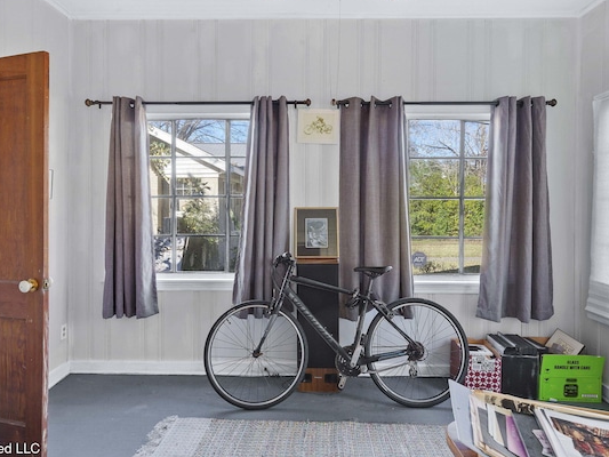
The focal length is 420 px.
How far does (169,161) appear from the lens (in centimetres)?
315

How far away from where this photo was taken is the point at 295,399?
266cm

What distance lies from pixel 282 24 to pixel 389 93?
0.89m

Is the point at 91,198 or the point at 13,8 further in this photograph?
the point at 91,198

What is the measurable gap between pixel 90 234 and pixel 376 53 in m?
2.42

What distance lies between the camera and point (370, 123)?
2856 millimetres

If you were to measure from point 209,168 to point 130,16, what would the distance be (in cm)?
118

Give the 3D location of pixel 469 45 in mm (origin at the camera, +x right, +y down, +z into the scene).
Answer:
(1160, -1292, 2976)

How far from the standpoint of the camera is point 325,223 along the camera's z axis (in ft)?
9.55

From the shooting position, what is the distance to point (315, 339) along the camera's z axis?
2.75 metres

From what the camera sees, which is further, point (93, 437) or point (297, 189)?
point (297, 189)

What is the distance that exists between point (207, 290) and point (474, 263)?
77.7 inches

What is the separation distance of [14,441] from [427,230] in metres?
2.72

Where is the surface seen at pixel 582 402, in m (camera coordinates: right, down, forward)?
(1.76, 1.10, 2.68)

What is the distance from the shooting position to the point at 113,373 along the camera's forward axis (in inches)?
120

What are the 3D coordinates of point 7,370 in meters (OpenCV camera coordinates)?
(-1.37, 0.66, 1.96)

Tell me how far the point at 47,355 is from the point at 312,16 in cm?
262

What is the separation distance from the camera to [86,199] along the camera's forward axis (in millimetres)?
3048

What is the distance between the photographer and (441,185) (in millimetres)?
3120

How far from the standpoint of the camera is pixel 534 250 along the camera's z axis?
2850mm
